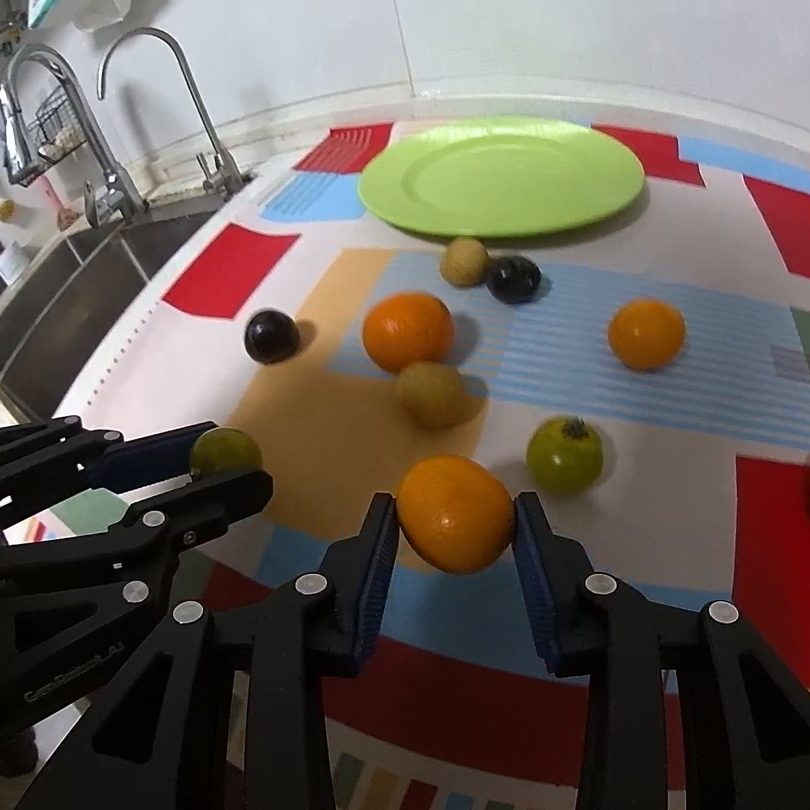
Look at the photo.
A grasp on the tan fruit at pixel column 431, row 391 requires a jaw opening of about 25 mm.
Measured from the camera, the closer of the green plate and the tan fruit at pixel column 431, row 391 is the tan fruit.
